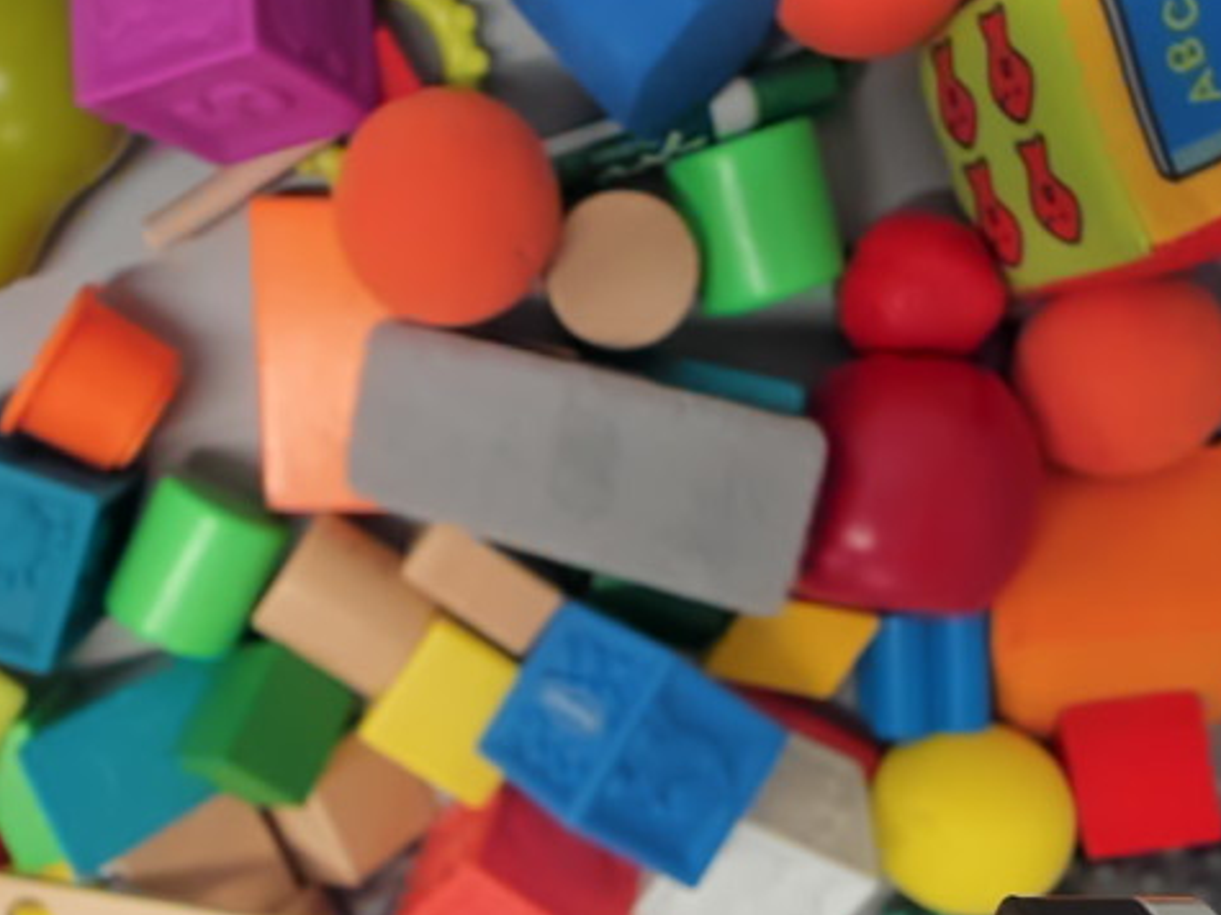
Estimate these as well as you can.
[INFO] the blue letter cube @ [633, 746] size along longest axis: 0.075 metres.
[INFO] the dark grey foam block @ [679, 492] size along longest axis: 0.126 metres.
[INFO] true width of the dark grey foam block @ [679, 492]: 0.052 metres.
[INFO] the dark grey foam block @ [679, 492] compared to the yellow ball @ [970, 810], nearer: The dark grey foam block.
